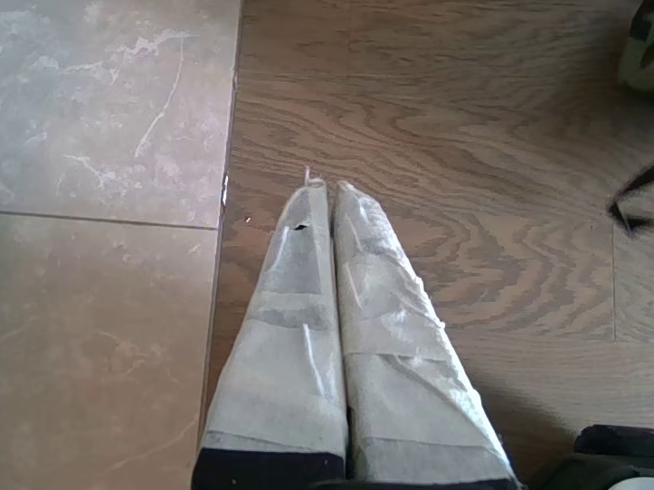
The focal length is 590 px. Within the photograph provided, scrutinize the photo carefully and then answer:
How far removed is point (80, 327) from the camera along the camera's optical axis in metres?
0.61

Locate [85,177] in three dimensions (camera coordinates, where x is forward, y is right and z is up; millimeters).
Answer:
(637, -274, 77)

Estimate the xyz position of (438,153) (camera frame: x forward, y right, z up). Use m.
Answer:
(0.677, 0.127, 0.106)

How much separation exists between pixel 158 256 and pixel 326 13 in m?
0.35

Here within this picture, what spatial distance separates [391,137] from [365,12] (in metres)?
0.16

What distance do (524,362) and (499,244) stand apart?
5.11 inches

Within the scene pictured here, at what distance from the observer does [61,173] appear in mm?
635

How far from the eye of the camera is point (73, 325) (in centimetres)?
61.0

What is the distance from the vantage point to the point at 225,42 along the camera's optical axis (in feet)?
2.22

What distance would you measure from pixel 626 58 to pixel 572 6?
9.6 cm

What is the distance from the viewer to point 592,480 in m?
0.40

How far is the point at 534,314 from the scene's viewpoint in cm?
65.8

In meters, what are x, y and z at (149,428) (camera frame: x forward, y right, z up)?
(0.600, -0.186, -0.193)

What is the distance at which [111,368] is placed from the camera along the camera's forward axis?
23.89 inches

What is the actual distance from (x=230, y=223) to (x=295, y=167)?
98mm

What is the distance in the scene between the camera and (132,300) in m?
0.62

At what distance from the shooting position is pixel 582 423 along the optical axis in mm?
646

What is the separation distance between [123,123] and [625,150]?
0.58 m

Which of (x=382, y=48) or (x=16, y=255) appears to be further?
(x=382, y=48)
